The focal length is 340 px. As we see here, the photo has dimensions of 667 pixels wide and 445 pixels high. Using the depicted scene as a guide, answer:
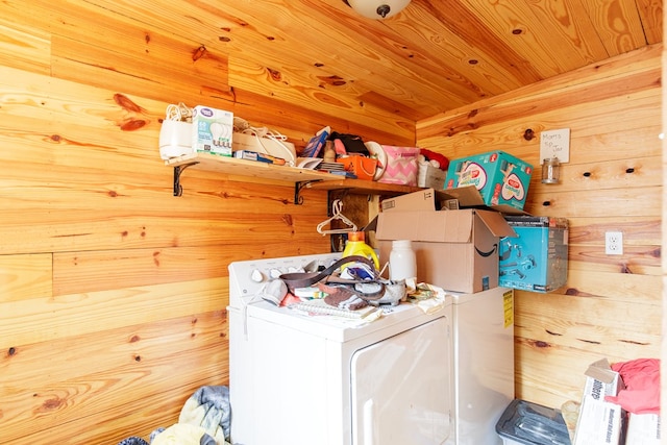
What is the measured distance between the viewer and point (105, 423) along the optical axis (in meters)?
1.18

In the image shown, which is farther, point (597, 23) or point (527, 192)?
point (527, 192)

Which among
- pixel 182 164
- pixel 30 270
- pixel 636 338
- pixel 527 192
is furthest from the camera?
pixel 527 192

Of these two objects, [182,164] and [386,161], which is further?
[386,161]

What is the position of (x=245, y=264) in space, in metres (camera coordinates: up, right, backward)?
(-0.17, -0.35, -1.37)

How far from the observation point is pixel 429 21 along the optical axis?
1312 millimetres

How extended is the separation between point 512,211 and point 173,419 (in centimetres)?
168

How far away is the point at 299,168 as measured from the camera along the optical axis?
4.74 ft

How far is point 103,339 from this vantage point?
1.18m

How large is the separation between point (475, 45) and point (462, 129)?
75 centimetres

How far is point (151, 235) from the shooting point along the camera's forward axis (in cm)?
130

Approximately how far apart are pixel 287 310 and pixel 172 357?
563mm

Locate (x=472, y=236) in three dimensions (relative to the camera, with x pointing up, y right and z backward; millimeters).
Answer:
(-53, 548, -1346)

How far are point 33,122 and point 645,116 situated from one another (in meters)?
2.40

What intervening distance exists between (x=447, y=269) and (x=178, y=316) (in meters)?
1.11

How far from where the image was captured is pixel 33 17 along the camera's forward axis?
1083 millimetres

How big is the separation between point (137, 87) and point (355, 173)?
0.98m

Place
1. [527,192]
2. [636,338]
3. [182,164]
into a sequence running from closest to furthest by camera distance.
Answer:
[182,164]
[636,338]
[527,192]

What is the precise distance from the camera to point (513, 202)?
5.31ft

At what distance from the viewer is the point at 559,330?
1.76m

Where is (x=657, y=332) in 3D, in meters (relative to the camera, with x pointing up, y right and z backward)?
(-0.48, 1.41, -1.49)

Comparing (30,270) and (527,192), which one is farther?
(527,192)

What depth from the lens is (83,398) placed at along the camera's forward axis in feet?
3.74
